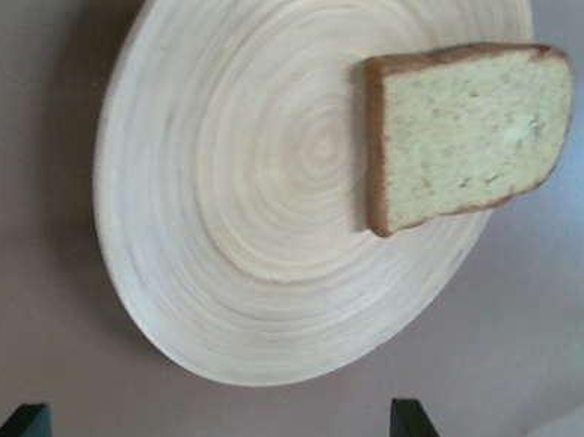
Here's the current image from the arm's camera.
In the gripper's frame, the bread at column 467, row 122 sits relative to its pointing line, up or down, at 0.091m up.
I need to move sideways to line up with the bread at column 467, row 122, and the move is 0.140m to the right.
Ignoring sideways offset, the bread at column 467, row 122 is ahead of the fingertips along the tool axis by 0.202m.
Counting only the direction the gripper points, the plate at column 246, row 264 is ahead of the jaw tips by 0.178m.
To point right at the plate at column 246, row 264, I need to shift 0.002m to the right and 0.006m up.
